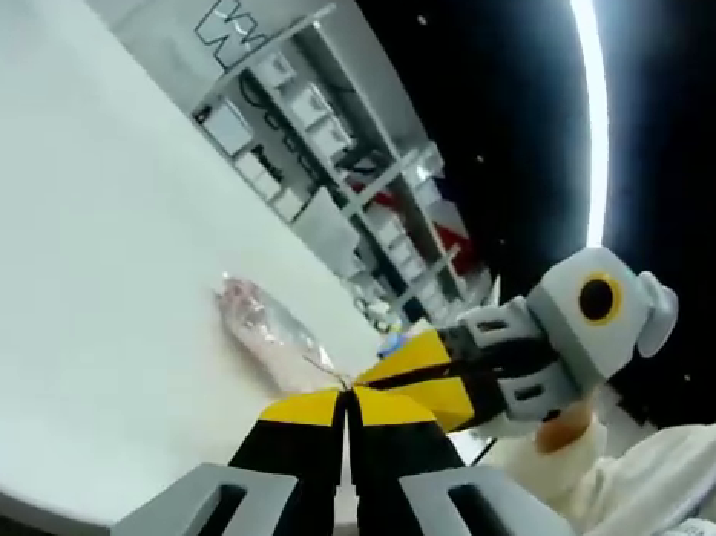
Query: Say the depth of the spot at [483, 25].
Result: about 1.85 metres
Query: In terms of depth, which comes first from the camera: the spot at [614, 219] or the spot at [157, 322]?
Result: the spot at [157, 322]
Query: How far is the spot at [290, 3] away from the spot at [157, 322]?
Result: about 3.11 metres
